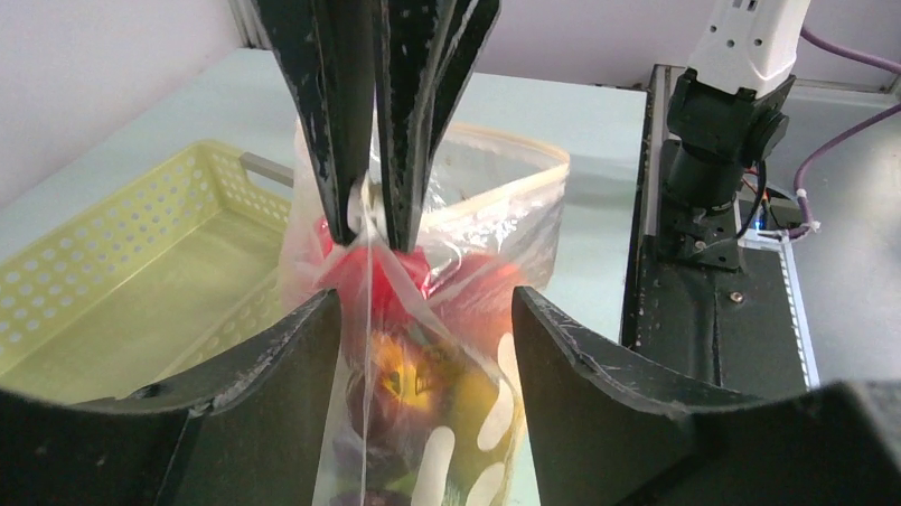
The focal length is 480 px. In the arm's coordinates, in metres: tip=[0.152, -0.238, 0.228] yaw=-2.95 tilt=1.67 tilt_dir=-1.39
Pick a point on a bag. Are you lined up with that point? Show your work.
Bag: at (451, 282)
Spot straight below the gripper: (424, 299)
Error right in the picture ≈ 0.008 m
Error up in the picture ≈ 0.001 m
Picture right, in the arm's axes = (cos(yaw), sin(yaw)) = (cos(-2.95), sin(-2.95)) = (-0.982, -0.190)
Picture up, in the arm's axes = (-sin(yaw), cos(yaw)) = (0.190, -0.982)
Move = error right × picture right + error up × picture up = 0.008 × (-0.982, -0.190) + 0.001 × (0.190, -0.982) = (-0.008, -0.003) m
New position = tip + move = (0.152, -0.238) + (-0.008, -0.003) = (0.144, -0.241) m
Distance to move = √((-0.008)² + (-0.003)²) = 0.009 m
Lined up (within 0.02 m)? 0.009 < 0.02, so yes
